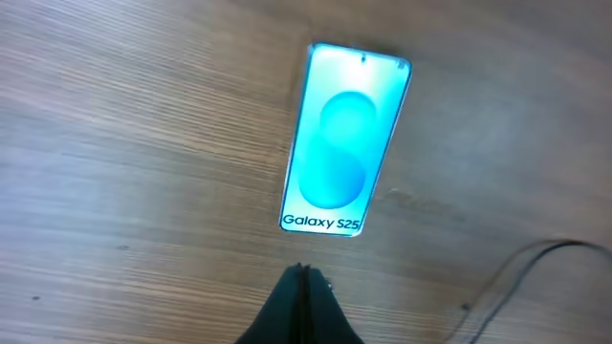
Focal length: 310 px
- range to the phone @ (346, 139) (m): 0.221
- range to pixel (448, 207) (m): 0.273
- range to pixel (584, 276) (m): 0.348
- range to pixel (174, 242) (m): 0.252
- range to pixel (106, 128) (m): 0.203
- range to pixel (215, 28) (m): 0.185
